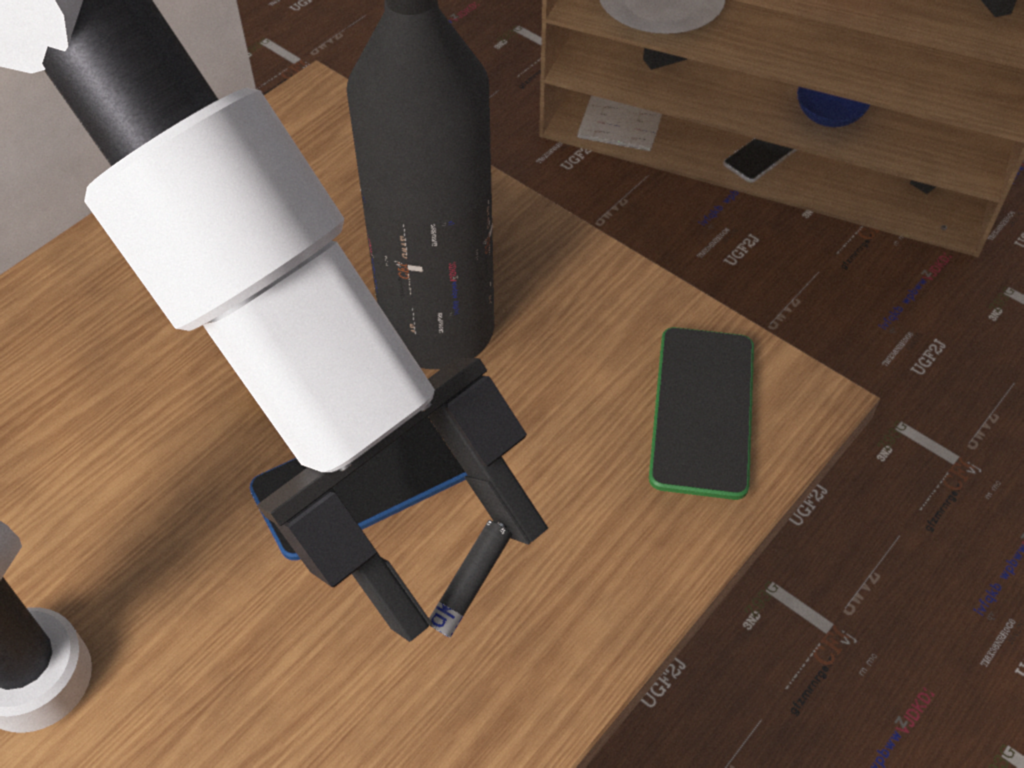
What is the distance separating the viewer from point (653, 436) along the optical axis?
850 millimetres

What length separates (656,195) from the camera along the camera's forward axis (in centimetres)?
219.6

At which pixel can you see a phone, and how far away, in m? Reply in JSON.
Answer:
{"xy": [703, 414], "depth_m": 0.860}

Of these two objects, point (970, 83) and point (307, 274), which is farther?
point (970, 83)

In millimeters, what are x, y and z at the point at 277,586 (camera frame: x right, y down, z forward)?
(-155, 134, 789)

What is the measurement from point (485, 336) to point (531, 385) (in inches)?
2.03

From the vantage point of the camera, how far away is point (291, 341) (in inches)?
15.07

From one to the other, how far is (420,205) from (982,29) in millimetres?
1410

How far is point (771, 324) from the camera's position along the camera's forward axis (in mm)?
2014

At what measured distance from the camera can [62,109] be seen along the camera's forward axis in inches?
42.09

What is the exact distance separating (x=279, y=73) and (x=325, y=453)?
215.2 cm

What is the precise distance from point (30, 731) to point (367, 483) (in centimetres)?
26.0

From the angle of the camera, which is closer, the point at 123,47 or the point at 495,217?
the point at 123,47

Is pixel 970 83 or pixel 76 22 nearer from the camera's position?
pixel 76 22

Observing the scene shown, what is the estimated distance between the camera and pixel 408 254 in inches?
31.27

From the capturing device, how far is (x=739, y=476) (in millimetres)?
829

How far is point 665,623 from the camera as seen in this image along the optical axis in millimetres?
772

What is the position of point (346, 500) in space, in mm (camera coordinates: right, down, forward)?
(-114, 80, 818)
